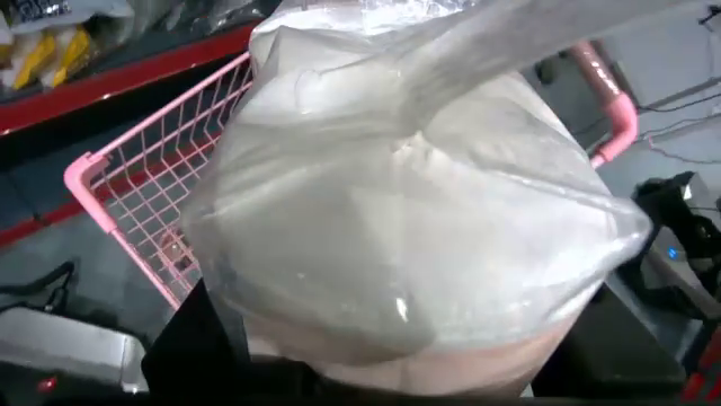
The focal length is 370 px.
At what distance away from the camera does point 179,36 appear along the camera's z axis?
63.2cm

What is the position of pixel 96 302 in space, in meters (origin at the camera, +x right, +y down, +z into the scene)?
(-0.637, 0.245, 0.922)

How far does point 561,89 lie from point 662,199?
603 millimetres

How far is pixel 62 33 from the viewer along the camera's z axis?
52.9 cm

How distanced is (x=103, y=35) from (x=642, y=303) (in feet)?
6.645

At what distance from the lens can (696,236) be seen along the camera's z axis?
1.473 m

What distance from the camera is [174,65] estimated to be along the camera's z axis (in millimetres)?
657

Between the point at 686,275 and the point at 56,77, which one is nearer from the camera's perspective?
the point at 56,77

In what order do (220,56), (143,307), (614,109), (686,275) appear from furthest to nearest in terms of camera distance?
(686,275) → (143,307) → (220,56) → (614,109)

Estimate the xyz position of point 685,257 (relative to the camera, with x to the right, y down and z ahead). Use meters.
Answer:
(1.298, 0.213, 1.458)

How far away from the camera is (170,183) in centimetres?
102.9

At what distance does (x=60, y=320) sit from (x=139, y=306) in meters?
0.243

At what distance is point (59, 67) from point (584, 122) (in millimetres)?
1730

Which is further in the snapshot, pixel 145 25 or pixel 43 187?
pixel 43 187

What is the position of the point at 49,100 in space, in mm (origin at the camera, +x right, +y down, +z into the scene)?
(-475, -159, 582)

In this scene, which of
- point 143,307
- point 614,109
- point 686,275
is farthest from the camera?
point 686,275

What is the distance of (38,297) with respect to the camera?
0.854 meters

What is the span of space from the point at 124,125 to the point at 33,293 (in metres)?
0.436

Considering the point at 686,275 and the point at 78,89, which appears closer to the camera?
the point at 78,89

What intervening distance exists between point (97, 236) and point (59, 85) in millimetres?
494

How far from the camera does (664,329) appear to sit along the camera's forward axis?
5.216 ft

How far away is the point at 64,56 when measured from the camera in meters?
0.549

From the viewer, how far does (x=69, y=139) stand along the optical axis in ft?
2.865
